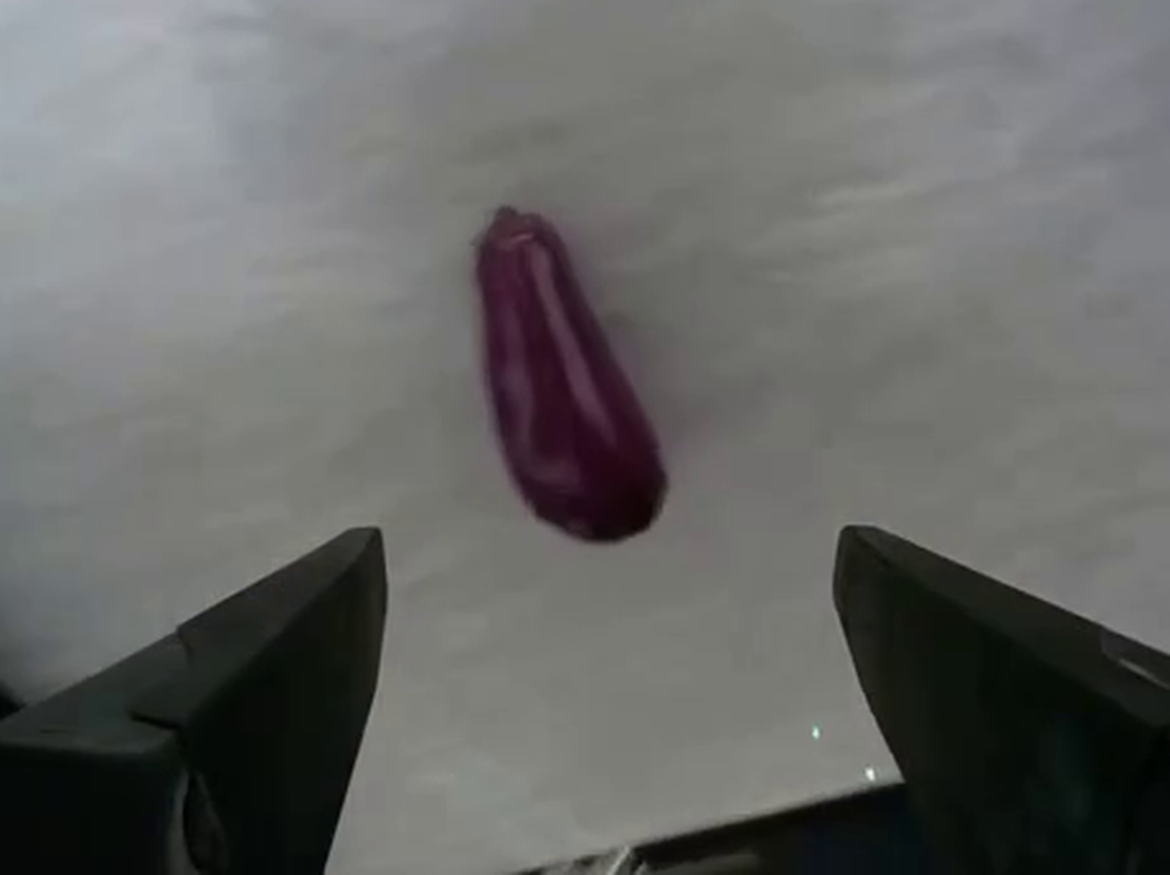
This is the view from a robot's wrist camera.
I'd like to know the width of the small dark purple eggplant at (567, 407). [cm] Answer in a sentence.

The estimated width of the small dark purple eggplant at (567, 407) is 2.1 cm.

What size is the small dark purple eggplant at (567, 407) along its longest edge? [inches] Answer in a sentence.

The maximum extent of the small dark purple eggplant at (567, 407) is roughly 2.1 in.

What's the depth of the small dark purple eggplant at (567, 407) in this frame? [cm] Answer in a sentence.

From where the picture was taken, the small dark purple eggplant at (567, 407) is about 12.8 cm away.

